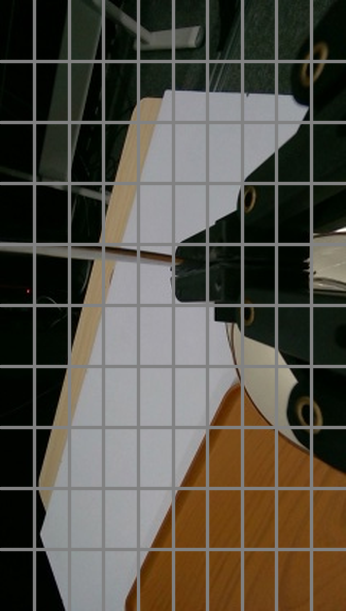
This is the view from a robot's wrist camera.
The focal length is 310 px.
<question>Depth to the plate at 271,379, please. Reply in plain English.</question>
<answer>The estimated depth of the plate at 271,379 from the camera is 193 mm.</answer>
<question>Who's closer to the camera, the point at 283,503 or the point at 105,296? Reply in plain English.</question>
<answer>When the point at 283,503 and the point at 105,296 are compared by distance to the camera, the closer is the point at 283,503.</answer>
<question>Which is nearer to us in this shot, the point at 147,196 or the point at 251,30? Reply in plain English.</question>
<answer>Comparing how far the point at 147,196 and the point at 251,30 are from the camera, the nearer is the point at 147,196.</answer>
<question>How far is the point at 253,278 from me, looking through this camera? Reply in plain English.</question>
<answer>The camera depth at the point at 253,278 is 79 mm.</answer>
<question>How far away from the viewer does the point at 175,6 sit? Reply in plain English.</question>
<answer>The distance from the camera to the point at 175,6 is 1378 mm.</answer>
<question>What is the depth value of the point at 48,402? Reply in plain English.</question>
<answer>The z-distance from the camera to the point at 48,402 is 1452 mm.</answer>
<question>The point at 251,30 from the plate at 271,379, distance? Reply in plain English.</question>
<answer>Straight-line distance, the point at 251,30 to the plate at 271,379: 1368 mm.</answer>
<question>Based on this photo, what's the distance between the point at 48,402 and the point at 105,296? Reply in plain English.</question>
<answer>The distance from the point at 48,402 to the point at 105,296 is 1182 mm.</answer>
